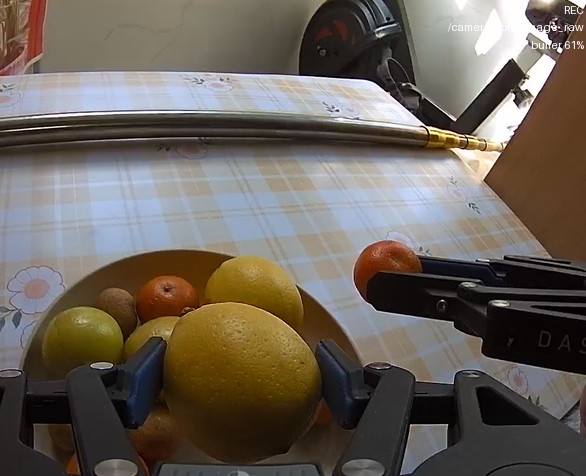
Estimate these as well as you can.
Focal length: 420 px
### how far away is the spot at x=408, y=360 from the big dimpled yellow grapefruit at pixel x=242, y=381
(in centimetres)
about 21.8 cm

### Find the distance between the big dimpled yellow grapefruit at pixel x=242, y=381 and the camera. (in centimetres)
about 11.0 cm

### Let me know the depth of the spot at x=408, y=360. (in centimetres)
about 29.6 cm

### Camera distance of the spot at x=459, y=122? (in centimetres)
about 98.1 cm

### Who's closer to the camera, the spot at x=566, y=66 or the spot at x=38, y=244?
the spot at x=38, y=244

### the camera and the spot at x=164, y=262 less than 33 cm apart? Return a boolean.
true

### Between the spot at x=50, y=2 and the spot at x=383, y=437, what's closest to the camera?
the spot at x=383, y=437

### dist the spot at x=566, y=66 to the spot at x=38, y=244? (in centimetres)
about 64.9 cm

